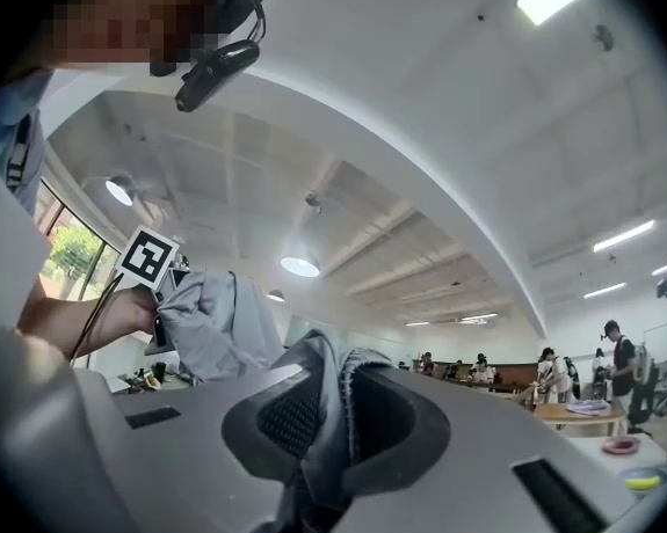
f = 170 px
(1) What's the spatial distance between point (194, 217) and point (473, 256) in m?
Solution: They're about 5.77 m apart.
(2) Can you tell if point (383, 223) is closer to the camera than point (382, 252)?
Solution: yes
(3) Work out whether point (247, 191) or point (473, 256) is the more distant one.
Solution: It would be point (247, 191).
